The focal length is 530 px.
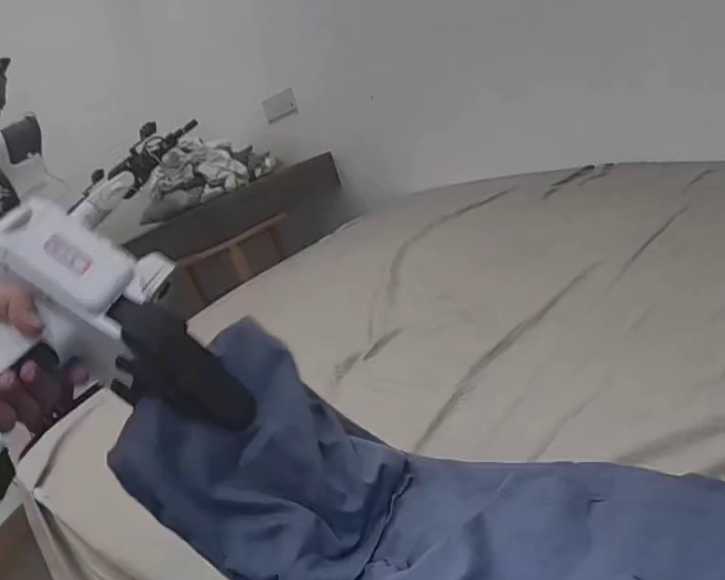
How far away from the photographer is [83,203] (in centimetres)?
149.2

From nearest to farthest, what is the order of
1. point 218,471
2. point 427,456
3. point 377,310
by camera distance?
point 218,471 → point 427,456 → point 377,310

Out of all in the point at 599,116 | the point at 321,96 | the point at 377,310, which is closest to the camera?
the point at 377,310

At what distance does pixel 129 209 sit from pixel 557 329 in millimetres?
2196

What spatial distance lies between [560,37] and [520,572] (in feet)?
4.881

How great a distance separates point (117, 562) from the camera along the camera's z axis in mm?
490

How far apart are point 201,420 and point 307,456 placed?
0.254 feet

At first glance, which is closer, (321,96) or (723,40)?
(723,40)

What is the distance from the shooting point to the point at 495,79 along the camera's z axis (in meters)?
1.544

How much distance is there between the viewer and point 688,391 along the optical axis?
15.24 inches

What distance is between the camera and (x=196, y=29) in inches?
86.60

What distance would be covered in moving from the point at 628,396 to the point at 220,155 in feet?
6.064

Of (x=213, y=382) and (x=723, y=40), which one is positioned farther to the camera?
(x=723, y=40)

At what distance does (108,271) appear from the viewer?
0.345 meters

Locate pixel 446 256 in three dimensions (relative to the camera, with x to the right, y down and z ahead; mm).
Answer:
(154, -64, 1001)

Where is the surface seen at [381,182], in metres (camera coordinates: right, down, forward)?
(0.055, -0.391, 1.963)

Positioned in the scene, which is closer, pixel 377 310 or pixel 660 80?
pixel 377 310

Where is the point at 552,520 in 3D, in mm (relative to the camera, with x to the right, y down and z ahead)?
(115, 142, 293)

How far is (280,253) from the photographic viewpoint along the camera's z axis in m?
2.050

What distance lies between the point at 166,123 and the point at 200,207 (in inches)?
44.52

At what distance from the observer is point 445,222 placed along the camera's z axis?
1.291 metres

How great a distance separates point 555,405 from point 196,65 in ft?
7.739

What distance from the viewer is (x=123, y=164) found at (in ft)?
5.286
